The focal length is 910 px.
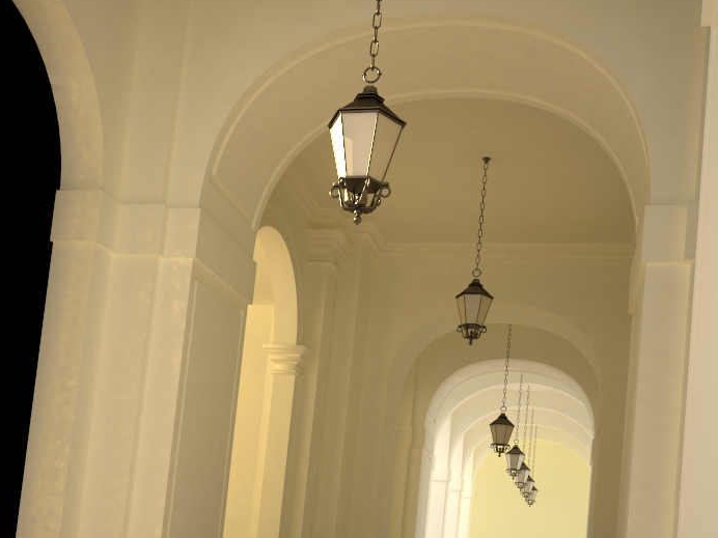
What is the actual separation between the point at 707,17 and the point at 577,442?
33.0m

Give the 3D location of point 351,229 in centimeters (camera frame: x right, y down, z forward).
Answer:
(-14, -63, 1557)

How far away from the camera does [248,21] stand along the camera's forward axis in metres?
8.34

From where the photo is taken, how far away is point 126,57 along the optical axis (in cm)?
819

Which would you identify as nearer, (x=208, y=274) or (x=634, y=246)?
(x=208, y=274)

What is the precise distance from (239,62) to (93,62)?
4.09ft

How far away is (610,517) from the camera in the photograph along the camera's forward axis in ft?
47.1

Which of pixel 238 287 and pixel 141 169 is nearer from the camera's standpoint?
pixel 141 169

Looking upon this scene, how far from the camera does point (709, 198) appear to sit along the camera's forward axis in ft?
11.6

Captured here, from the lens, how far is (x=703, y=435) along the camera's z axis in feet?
9.93

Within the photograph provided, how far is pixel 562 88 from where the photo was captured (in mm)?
8450

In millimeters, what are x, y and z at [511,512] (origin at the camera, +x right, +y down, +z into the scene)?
(6917, 10867, 40173)

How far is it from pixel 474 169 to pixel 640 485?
7.34 metres

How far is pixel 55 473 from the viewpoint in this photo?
7041 millimetres

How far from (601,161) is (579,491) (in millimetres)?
30145

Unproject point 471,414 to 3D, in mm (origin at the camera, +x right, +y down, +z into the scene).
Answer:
(3601, 4579, 28888)

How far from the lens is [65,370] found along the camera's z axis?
7295 millimetres

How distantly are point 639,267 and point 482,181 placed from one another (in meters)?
5.80

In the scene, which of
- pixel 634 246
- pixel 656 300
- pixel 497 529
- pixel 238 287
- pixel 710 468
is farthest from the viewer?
pixel 497 529

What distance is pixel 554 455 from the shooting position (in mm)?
40576

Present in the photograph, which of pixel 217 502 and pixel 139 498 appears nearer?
pixel 139 498

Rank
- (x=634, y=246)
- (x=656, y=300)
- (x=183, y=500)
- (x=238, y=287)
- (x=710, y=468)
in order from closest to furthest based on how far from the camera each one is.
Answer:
(x=710, y=468) → (x=656, y=300) → (x=183, y=500) → (x=238, y=287) → (x=634, y=246)

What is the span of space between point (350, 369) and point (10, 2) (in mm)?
8921
